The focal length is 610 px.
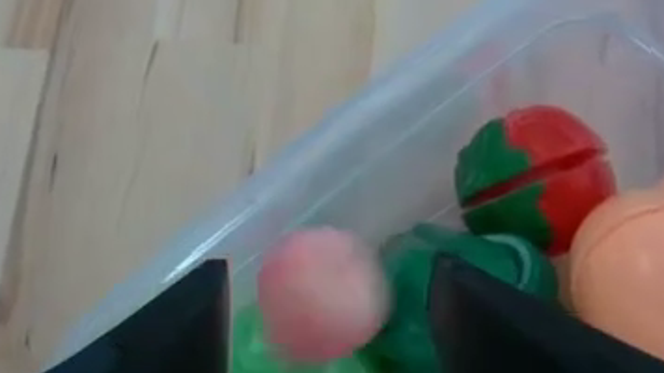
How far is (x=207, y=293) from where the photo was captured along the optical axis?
0.087 metres

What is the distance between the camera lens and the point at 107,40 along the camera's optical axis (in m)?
0.244

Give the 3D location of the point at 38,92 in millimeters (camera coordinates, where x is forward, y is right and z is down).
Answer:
(241, -123, -39)

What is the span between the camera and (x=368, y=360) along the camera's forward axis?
0.157 m

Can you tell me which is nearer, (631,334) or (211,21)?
(631,334)

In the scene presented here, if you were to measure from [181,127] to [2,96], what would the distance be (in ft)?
0.271

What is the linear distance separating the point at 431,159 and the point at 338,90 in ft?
0.142

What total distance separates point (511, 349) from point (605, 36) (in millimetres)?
182

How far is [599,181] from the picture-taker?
6.65 inches

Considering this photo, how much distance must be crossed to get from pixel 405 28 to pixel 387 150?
49 mm

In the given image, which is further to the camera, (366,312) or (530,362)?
(366,312)

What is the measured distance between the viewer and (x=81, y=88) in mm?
239

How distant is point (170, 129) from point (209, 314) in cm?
16.0

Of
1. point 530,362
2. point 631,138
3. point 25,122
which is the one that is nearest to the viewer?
point 530,362

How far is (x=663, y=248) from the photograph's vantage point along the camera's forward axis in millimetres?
140

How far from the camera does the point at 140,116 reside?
0.768 ft

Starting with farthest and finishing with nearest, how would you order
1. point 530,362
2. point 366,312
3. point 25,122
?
point 25,122 > point 366,312 > point 530,362

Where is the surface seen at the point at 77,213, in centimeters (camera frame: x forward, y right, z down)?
(22.6, -9.9, 1.1)

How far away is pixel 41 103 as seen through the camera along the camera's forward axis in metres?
0.239

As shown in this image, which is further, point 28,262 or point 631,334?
point 28,262

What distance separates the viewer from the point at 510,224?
0.171 m

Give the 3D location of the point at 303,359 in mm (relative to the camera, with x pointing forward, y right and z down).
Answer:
(146, -7, 41)
